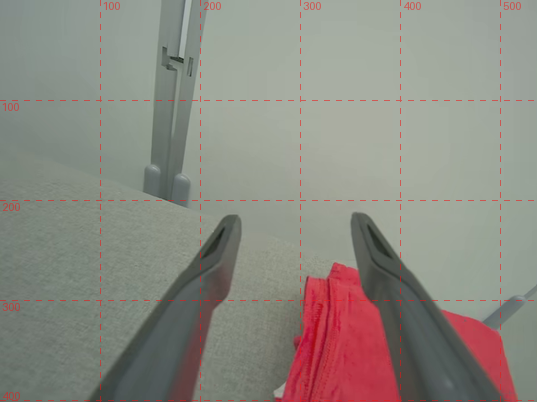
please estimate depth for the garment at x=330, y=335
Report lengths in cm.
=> 21.5 cm
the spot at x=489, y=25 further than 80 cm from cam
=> no
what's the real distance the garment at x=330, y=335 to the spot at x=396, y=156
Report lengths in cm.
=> 47.2 cm
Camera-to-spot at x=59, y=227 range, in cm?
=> 28.9 cm
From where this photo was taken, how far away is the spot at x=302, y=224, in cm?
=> 70.4 cm
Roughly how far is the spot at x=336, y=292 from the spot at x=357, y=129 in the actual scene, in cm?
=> 40.7 cm
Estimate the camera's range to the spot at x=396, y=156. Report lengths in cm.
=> 57.8 cm
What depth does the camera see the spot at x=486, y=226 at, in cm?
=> 62.6 cm
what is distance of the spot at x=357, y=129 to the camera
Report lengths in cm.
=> 56.3 cm
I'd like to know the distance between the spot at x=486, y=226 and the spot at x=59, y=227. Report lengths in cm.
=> 80.9 cm
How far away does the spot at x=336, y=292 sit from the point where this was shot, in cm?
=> 25.2 cm
